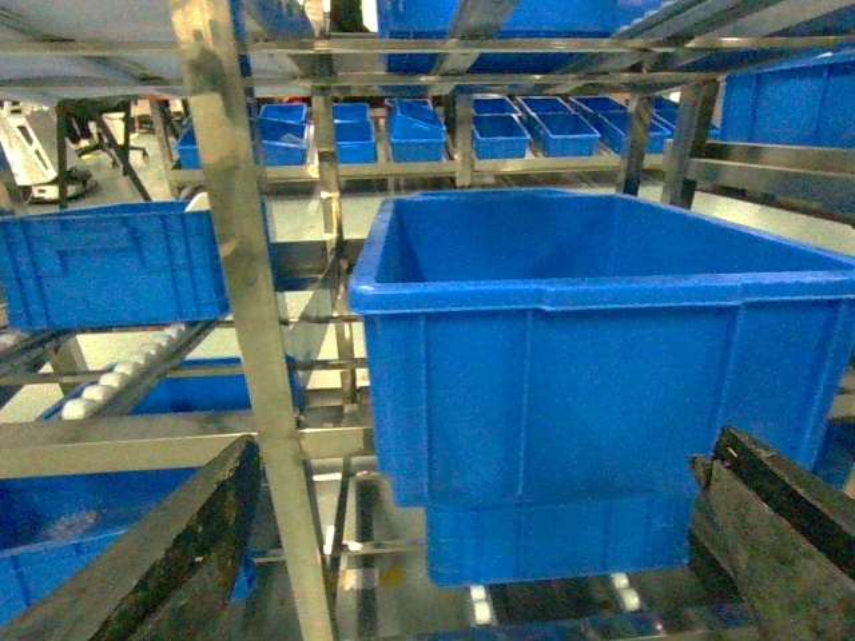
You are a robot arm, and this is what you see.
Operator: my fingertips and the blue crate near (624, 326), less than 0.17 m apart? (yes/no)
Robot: No
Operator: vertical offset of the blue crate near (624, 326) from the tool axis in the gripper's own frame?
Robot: Down: 0.098 m
